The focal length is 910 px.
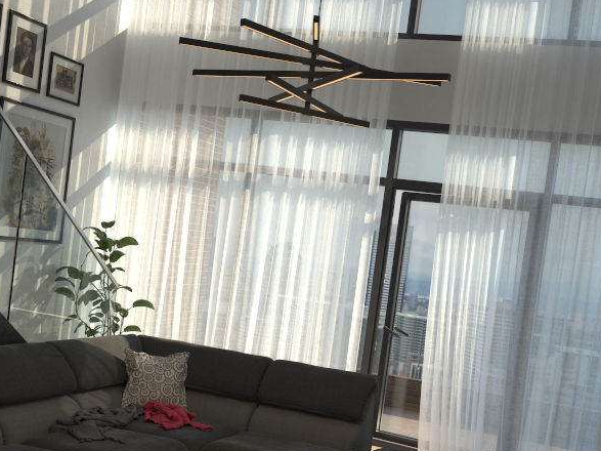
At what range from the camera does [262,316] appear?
7079 millimetres

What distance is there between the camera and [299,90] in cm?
361

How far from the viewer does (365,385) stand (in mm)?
5117

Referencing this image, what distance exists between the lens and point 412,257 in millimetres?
7137

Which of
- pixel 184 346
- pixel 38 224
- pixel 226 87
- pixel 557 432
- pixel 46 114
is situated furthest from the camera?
pixel 226 87

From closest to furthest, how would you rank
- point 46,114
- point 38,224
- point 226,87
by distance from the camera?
point 38,224 < point 46,114 < point 226,87

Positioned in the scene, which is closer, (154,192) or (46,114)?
(46,114)

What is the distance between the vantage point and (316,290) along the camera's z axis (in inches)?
272

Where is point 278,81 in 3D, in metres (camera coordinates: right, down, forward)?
(-0.08, -0.53, 3.41)

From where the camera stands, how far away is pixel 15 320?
4938 mm

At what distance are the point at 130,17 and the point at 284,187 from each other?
6.34ft

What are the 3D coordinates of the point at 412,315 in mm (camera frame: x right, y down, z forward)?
(876, 704, 7096)

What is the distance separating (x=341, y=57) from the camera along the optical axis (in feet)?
12.7

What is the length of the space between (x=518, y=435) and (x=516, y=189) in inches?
67.9

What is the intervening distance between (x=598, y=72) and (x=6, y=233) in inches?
159

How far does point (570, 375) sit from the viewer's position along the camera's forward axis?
6.18 m

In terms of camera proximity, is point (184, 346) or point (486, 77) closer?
point (184, 346)

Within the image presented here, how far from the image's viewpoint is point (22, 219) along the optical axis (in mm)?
4909

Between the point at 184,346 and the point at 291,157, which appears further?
the point at 291,157

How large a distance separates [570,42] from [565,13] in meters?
0.26

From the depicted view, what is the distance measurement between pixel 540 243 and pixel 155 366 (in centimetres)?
282

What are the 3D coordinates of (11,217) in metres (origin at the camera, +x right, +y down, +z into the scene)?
(-1.53, -0.04, 4.83)

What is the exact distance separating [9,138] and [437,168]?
3359mm
